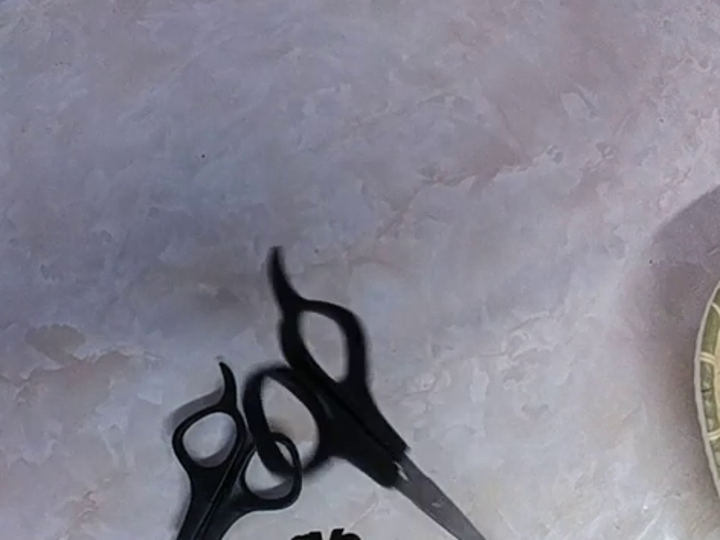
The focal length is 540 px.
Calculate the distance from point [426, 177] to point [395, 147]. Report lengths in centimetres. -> 1.9 cm
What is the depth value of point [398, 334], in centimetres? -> 21.5 cm
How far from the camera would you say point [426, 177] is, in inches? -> 9.0 in
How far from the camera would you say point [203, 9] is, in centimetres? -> 23.8 cm
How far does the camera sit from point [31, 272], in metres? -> 0.206 m
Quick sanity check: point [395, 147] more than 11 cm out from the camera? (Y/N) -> Y
